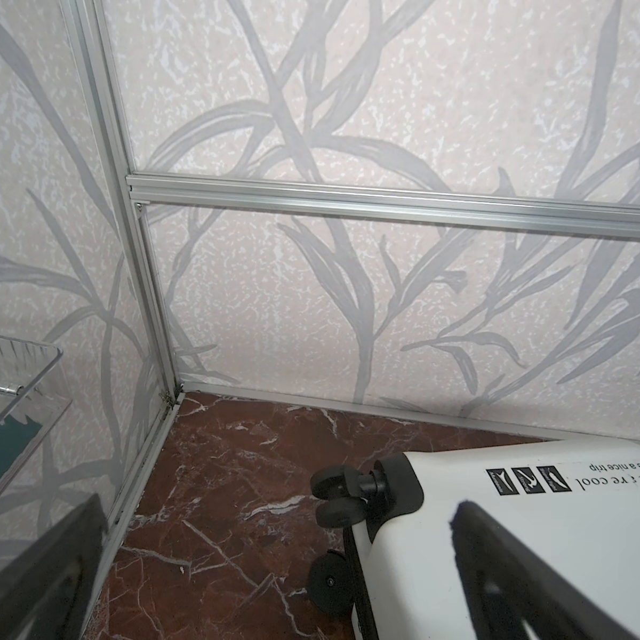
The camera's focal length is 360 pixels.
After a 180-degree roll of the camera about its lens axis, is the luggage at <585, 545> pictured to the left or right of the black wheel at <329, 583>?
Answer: Left
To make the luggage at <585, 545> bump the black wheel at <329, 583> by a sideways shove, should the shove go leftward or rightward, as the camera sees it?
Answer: Leftward
